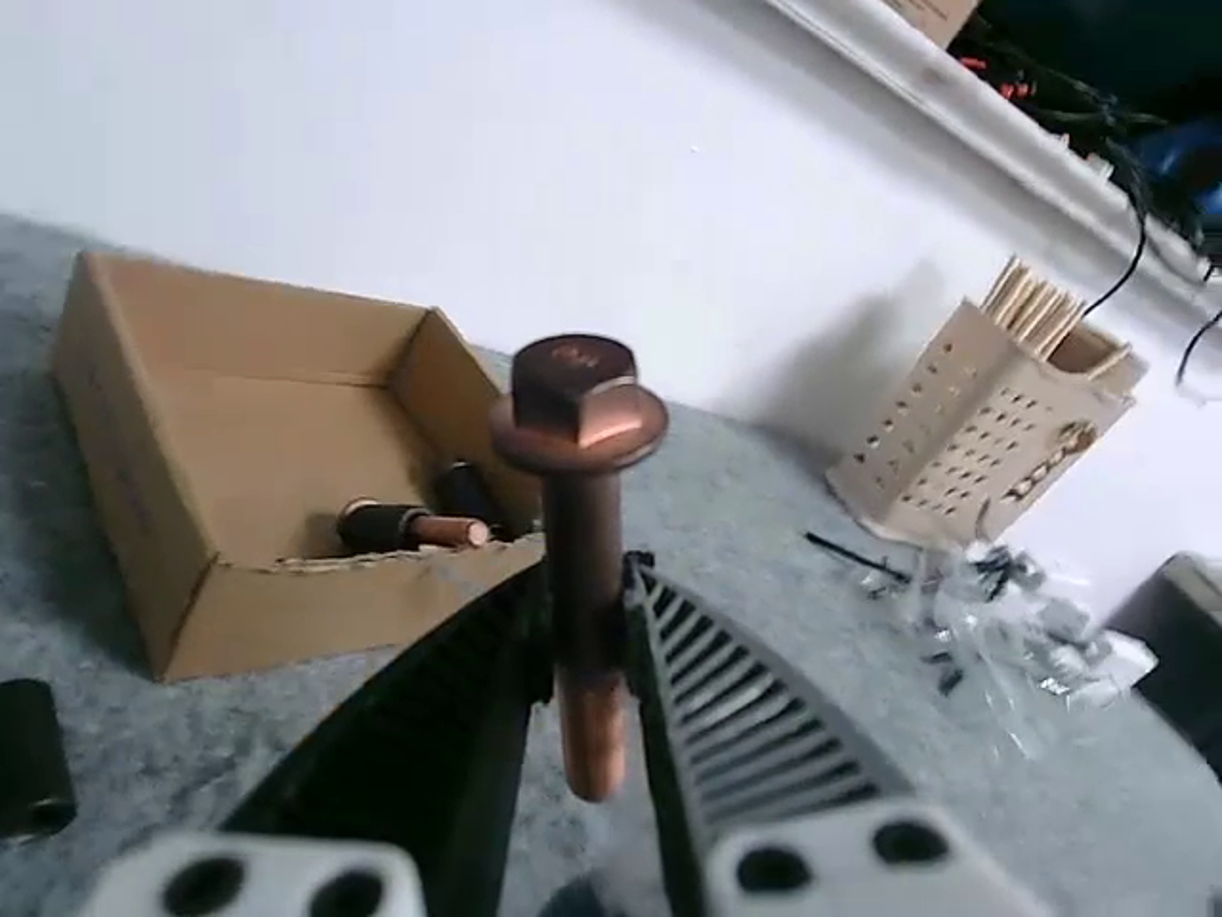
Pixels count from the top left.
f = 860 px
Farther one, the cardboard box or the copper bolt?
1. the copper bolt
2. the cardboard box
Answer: 2
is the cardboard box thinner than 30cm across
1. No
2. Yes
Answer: 2
